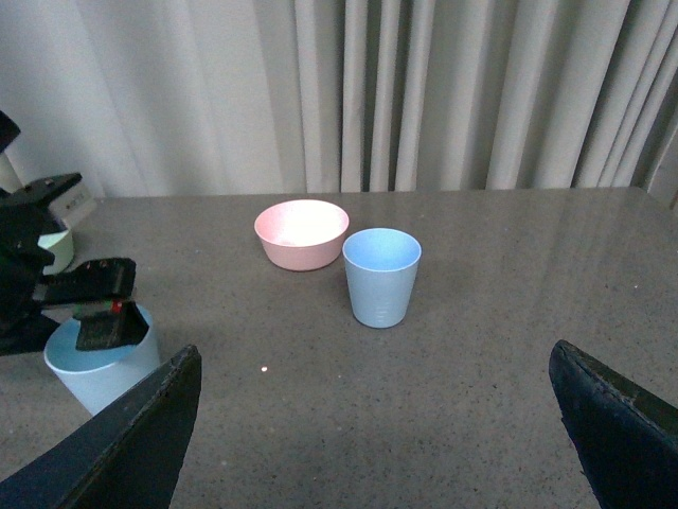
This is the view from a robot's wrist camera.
Now find how far the spot at pixel (21, 462) is from the pink bowl seen at (301, 232). [cm] Reply in plain English. Answer: Roughly 38.7 centimeters in a straight line.
the depth at the spot at pixel (306, 19) in cm? Reply in plain English. Answer: Estimated at 55.4 centimeters.
Tell me the distance from the viewpoint to the pink bowl seen at (301, 232). [cm] Reply in plain English. Answer: I'd estimate 59.7 centimeters.
Given 20 centimeters, is the spot at pixel (247, 290) nearer the camera than that? Yes or no? Answer: no
